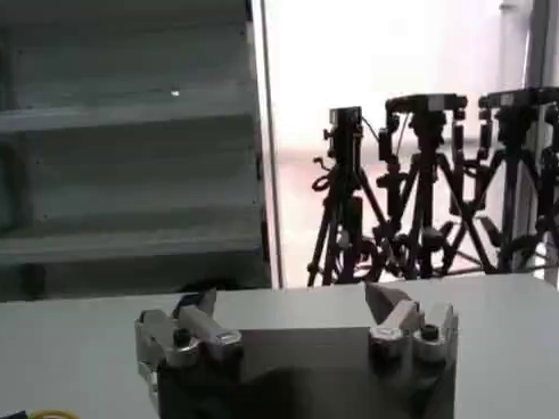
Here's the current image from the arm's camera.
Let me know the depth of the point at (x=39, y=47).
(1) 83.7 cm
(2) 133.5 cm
(2) 133.5 cm
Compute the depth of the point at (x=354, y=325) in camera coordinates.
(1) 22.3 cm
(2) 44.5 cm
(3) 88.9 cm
(2) 44.5 cm
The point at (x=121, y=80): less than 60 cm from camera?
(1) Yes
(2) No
(2) No
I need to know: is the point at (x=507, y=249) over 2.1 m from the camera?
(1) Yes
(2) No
(2) No
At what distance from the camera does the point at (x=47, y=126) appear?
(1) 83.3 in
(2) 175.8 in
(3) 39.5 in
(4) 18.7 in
(3) 39.5 in
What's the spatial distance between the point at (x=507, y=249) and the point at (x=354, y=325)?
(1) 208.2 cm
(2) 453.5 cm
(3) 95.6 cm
(3) 95.6 cm
